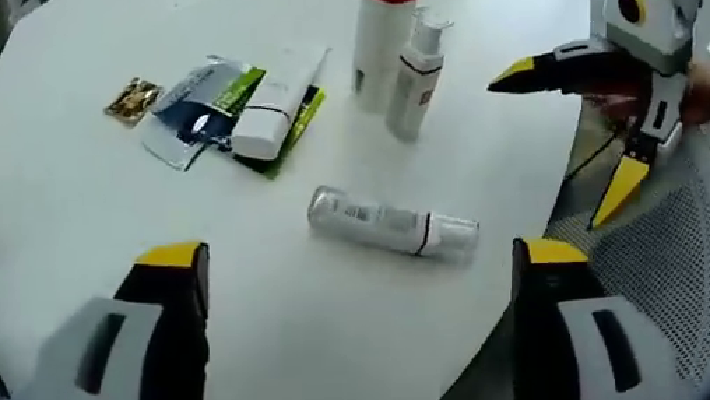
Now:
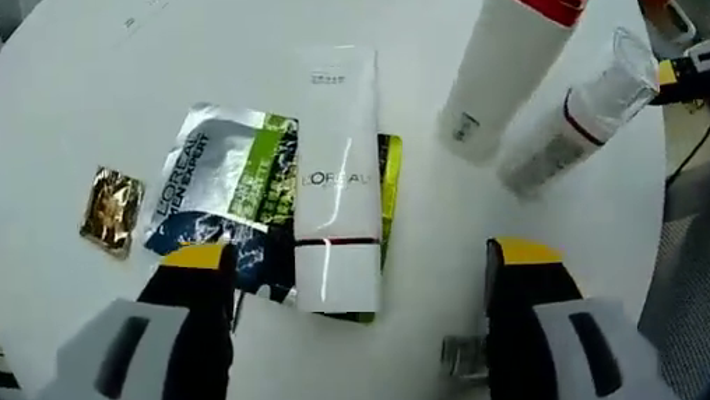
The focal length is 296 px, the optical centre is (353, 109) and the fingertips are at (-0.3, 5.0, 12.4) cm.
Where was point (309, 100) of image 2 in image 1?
[279, 60]
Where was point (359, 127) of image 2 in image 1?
[300, 74]
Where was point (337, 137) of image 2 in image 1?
[286, 79]
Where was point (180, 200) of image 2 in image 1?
[185, 96]
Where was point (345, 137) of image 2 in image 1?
[291, 81]
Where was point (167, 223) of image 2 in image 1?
[172, 106]
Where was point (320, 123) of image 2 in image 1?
[280, 72]
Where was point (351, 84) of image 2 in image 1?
[306, 59]
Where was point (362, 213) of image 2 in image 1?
[284, 101]
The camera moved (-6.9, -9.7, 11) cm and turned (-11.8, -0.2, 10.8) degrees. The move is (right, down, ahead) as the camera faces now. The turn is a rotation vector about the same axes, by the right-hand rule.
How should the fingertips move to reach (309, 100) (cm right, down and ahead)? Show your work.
In image 1: (279, 60)
Lens distortion: small
Without the rotation = (279, 60) rotated by (11.8, 0.2, -10.8) degrees = (262, 11)
Shift in y = 11 - 100 = -89 px
Pixels from centre = 11 - 109 = -98 px
Depth = (focal length * move down - pixels from centre * move ahead) / shift = (296 * (-9.7) - (-98) * 11) / (-89) = (-2871.2 - (-1078)) / (-89) = -1793.2 / (-89) = 20.1 cm
Right of the camera = (x - centre x) * depth / focal length = (309 - 353) * 20.1 / 296 = -3.0 cm
Down from the camera = (y - centre y) * depth / focal length = (100 - 109) * 20.1 / 296 = -0.6 cm
Offset = (right, down, depth) - fingertips = (-3.0, -0.6, 20.1) - (-0.3, 5.0, 12.4) = (-2.7, -5.6, 7.7) cm
Between the fingers? no
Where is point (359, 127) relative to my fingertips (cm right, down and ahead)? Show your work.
In image 1: (300, 74)
Lens distortion: small
Without the rotation = (300, 74) rotated by (11.8, 0.2, -10.8) degrees = (287, 21)
Shift in y = 21 - 127 = -106 px
Pixels from centre = 21 - 109 = -88 px
Depth = (focal length * move down - pixels from centre * move ahead) / shift = (296 * (-9.7) - (-88) * 11) / (-106) = (-2871.2 - (-968)) / (-106) = -1903.2 / (-106) = 18.0 cm
Right of the camera = (x - centre x) * depth / focal length = (359 - 353) * 18.0 / 296 = 0.4 cm
Down from the camera = (y - centre y) * depth / focal length = (127 - 109) * 18.0 / 296 = 1.1 cm
Offset = (right, down, depth) - fingertips = (0.4, 1.1, 18.0) - (-0.3, 5.0, 12.4) = (0.7, -3.9, 5.6) cm
Between the fingers? no
